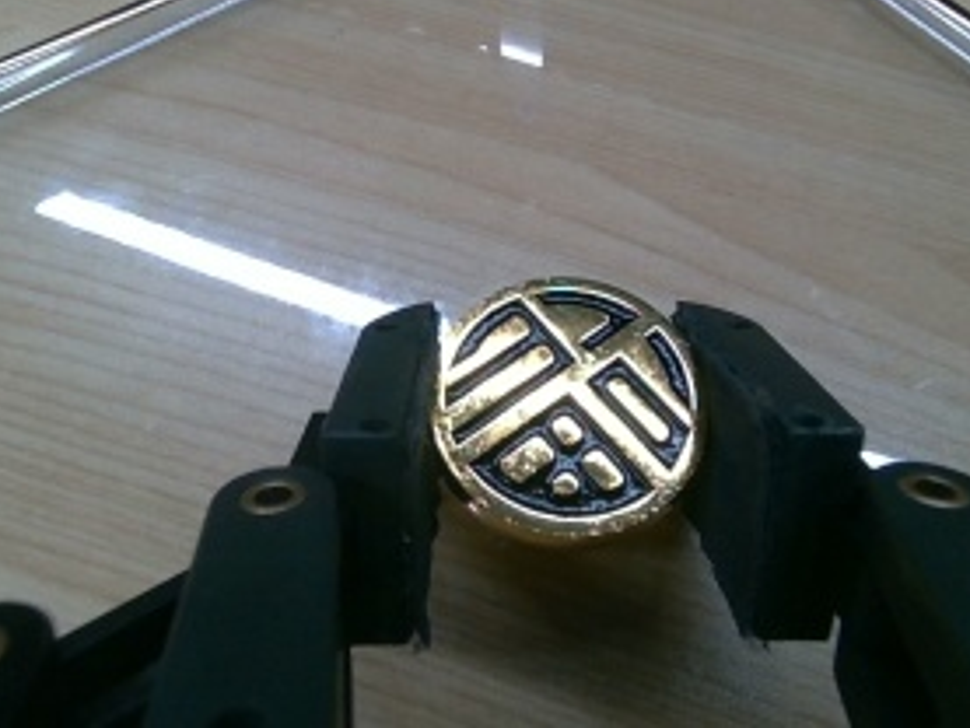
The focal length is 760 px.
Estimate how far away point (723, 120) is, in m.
0.15
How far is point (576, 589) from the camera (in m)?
0.11
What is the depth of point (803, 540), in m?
0.07
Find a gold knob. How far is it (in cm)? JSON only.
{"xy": [565, 397], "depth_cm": 8.4}
